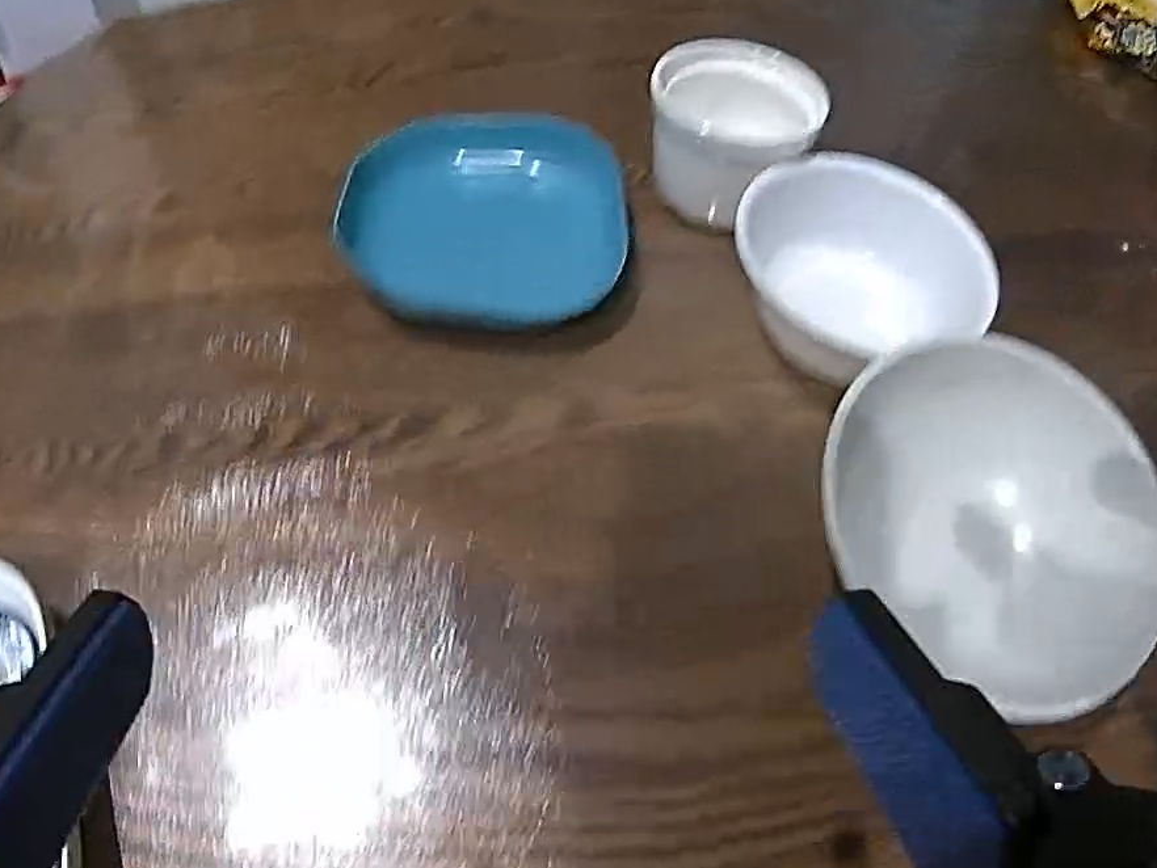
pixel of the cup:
column 737, row 130
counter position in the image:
column 436, row 458
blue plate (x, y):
column 484, row 235
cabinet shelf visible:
N.
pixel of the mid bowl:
column 867, row 268
